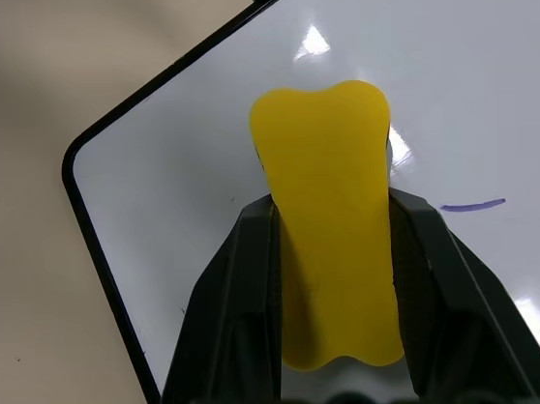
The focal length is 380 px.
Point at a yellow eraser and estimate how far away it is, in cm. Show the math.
Location: (322, 134)
Opposite edges: (318, 90), (334, 359)
Apparent span = sqrt((334 - 318)**2 + (359 - 90)**2) = 269 px
Real span ~ 6.4 cm
Depth = focal length * real span / apparent span = 380 * 6.4 / 269 = 9.0 cm
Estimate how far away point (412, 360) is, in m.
0.076
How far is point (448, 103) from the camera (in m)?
0.107
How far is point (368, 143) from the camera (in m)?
0.089
